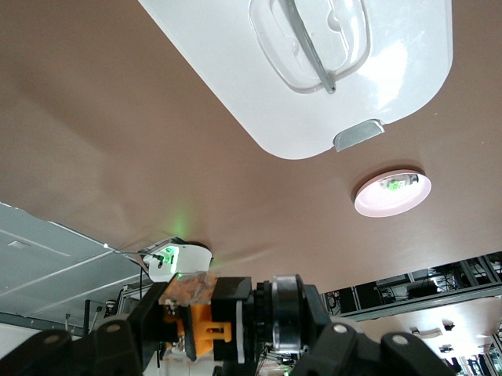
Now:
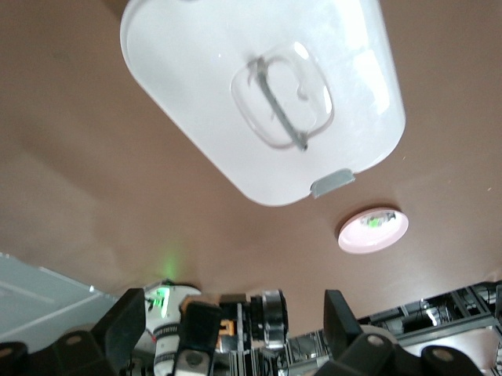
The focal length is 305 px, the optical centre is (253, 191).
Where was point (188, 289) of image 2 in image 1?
[198, 248]
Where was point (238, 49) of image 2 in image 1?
out of view
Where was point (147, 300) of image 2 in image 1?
[156, 257]
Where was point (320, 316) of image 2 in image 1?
[329, 279]
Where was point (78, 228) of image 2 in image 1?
[84, 182]
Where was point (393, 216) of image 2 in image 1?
[416, 179]
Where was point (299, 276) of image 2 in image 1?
[310, 239]
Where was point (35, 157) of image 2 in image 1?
[34, 102]
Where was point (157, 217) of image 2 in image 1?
[165, 172]
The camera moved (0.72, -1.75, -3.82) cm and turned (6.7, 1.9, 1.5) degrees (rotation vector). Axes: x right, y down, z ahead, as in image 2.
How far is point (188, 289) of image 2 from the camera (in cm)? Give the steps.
In image 1: (198, 248)
Lens distortion: small
With the camera's turn undone = (198, 248) rotated by (-6.7, -1.9, -1.5) degrees = (188, 288)
Shift in y = 288 - 289 = -1 px, too small to triangulate
Depth by eye ≈ 93.4 cm
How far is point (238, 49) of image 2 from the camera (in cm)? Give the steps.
In image 1: out of view, so can't triangulate
Depth by eye ≈ 29.3 cm
